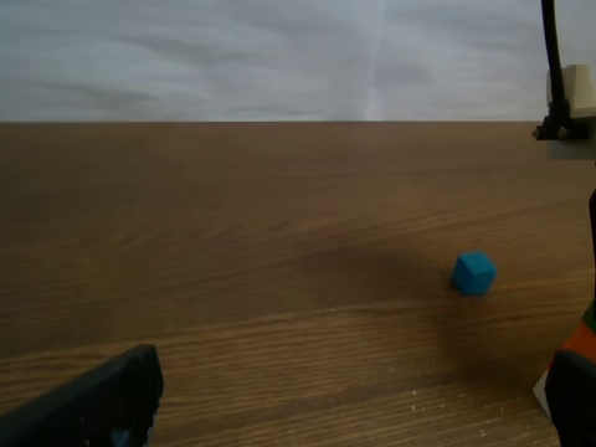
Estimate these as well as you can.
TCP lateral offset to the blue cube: 4 in right
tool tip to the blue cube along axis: 9 in
